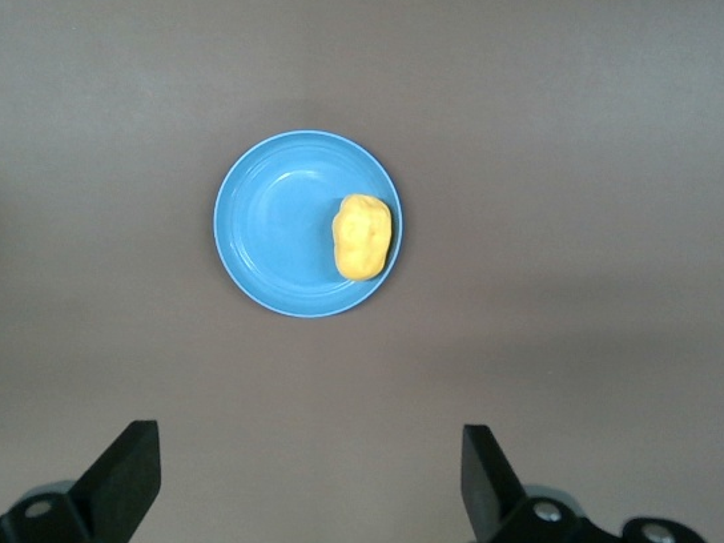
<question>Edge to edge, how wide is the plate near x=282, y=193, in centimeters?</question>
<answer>20.0cm</answer>
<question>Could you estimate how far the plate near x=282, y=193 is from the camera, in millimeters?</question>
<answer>559mm</answer>
